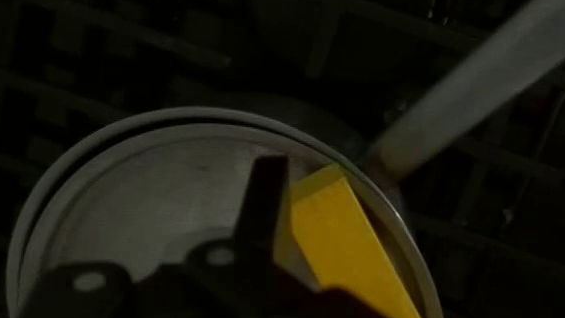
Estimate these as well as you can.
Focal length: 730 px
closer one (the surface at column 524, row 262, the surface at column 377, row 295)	The surface at column 377, row 295
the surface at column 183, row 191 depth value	32 cm
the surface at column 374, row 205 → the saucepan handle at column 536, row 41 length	9 cm
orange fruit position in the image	No orange fruit visible
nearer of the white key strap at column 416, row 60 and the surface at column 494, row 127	No white key strap in view
